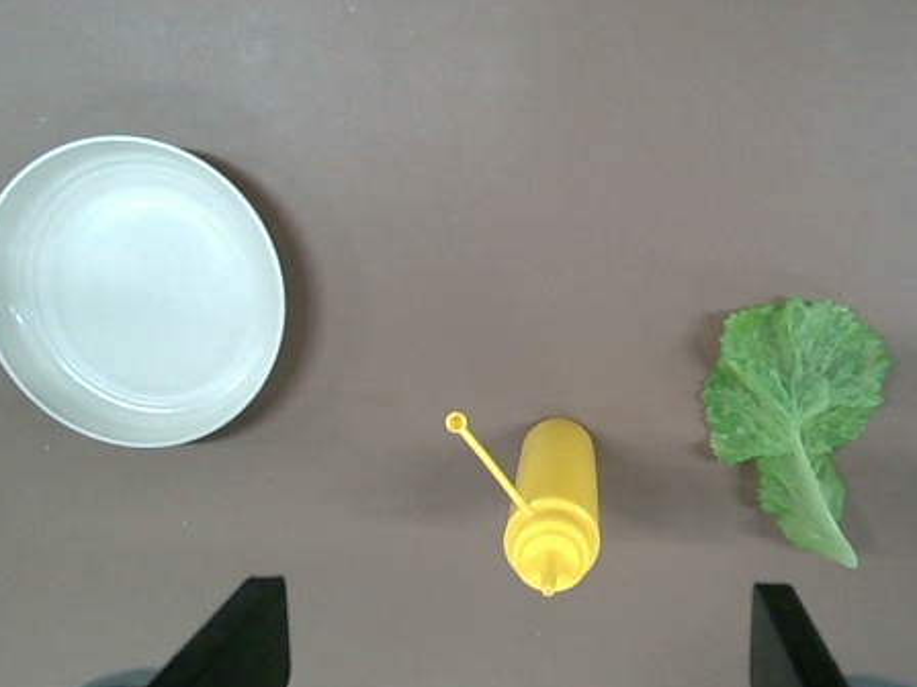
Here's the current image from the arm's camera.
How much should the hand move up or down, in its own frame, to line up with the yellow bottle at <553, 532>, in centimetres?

Shift 7.1 cm down.

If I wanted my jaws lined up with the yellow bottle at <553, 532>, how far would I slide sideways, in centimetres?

Looks like 0.1 cm to the right.

